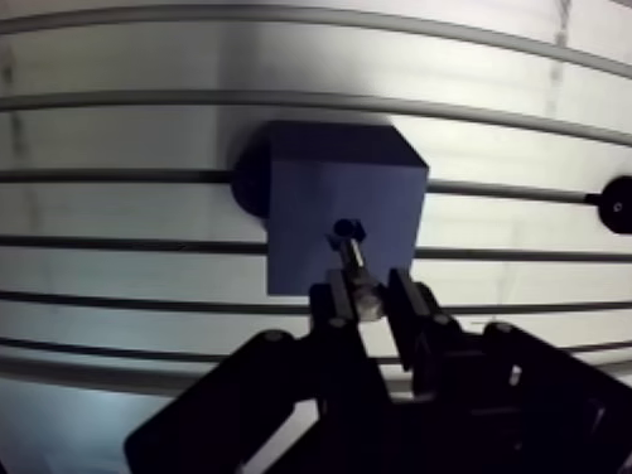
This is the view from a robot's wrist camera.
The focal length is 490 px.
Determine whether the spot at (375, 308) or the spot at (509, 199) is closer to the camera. It looks like the spot at (375, 308) is nearer.
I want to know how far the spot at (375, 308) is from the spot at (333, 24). I get 16.4 centimeters.
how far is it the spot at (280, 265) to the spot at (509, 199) Around 17.3 centimeters.
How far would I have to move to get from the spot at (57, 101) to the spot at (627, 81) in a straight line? I get 38.1 centimeters.
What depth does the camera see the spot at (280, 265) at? About 24.2 centimeters from the camera.
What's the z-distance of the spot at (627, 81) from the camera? It's roughly 27.7 centimeters from the lens.
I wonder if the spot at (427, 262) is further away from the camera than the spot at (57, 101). Yes
